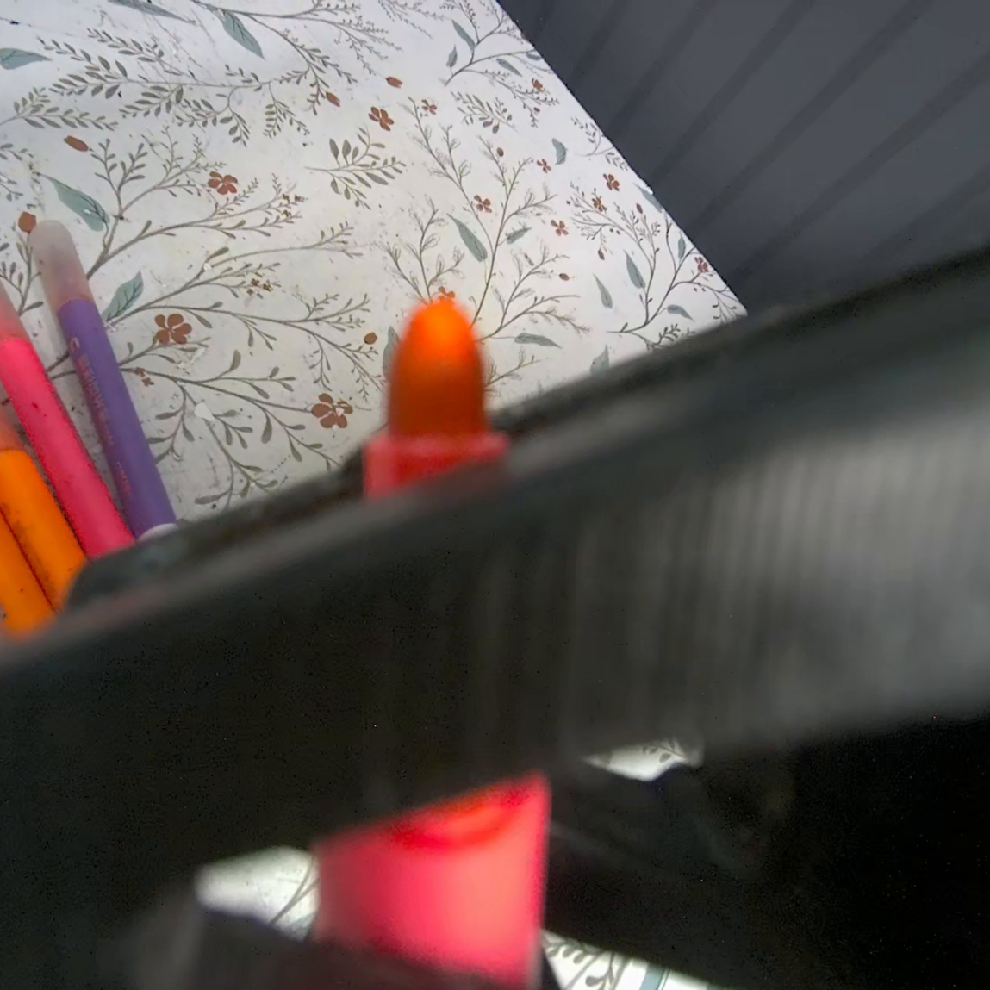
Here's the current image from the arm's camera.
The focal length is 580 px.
Suppose you trimmed away the left half of the picture. Would most of the translucent pinkish pen cap @ (51,239) remain?
A: no B: yes
A
If this shot were printed on clear film and looked at from the front, would the red pen @ (447,899) appear on the left or right of the translucent pinkish pen cap @ (51,239)?
A: right B: left
A
